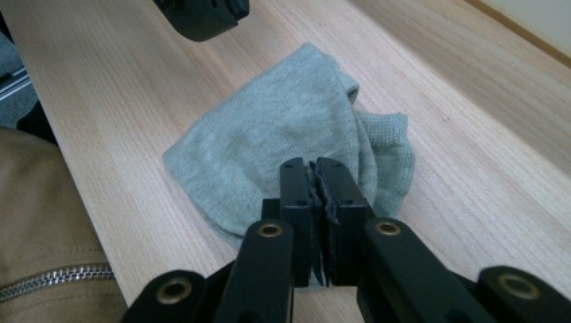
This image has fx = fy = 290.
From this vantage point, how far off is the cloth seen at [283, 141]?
3.8 in.

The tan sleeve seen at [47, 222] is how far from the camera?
6.0 in.

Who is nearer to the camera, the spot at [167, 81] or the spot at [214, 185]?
The spot at [214, 185].

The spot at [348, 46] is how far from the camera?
6.0 in.

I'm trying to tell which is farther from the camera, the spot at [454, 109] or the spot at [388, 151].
The spot at [454, 109].

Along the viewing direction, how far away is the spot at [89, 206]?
5.5 in.

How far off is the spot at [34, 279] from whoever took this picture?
5.5 in.

